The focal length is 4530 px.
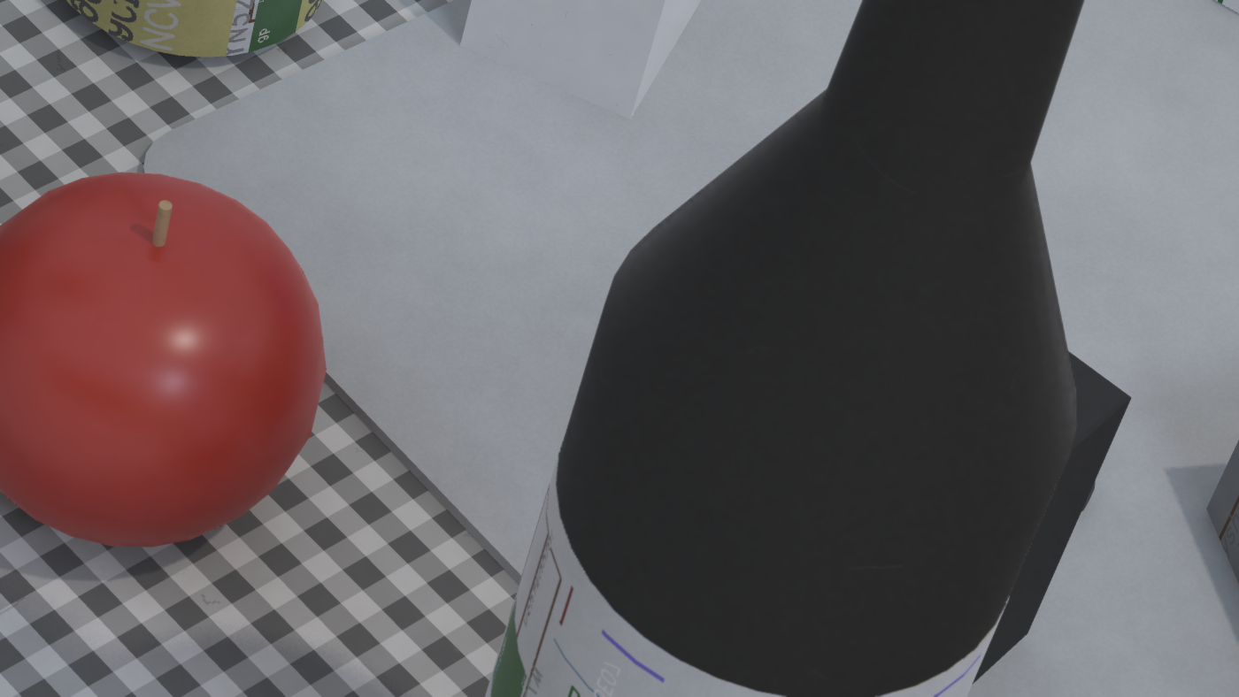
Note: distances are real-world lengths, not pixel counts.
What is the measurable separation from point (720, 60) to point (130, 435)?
218mm

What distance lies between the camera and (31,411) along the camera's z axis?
2.777 feet

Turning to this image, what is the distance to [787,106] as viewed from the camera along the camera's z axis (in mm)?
1007

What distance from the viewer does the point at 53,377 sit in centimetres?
84.3

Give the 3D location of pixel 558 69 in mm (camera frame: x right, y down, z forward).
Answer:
(-13, -61, 992)

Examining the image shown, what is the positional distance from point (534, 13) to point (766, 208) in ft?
1.05

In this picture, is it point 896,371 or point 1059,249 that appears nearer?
point 896,371

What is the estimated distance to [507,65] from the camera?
3.272 feet

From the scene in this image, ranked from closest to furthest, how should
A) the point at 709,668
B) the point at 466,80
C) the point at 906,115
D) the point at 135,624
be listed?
the point at 906,115 < the point at 709,668 < the point at 135,624 < the point at 466,80

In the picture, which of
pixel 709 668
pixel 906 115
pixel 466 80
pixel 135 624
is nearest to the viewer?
pixel 906 115

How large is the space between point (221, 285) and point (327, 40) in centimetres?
15.4

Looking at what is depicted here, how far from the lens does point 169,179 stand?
2.861 feet

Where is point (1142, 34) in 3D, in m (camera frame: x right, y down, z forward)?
(0.121, -0.073, 1.048)

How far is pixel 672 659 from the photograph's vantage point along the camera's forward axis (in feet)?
2.31

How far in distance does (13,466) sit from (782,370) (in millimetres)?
233

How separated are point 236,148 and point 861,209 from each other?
0.33m

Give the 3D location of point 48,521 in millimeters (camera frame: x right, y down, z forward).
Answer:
(-109, 33, 868)

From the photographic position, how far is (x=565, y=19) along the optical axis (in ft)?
3.22

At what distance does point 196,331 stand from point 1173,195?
0.868ft

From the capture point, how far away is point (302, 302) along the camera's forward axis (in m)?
0.87

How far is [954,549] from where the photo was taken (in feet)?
2.24

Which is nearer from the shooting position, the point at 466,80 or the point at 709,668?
the point at 709,668

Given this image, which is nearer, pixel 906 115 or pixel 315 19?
pixel 906 115
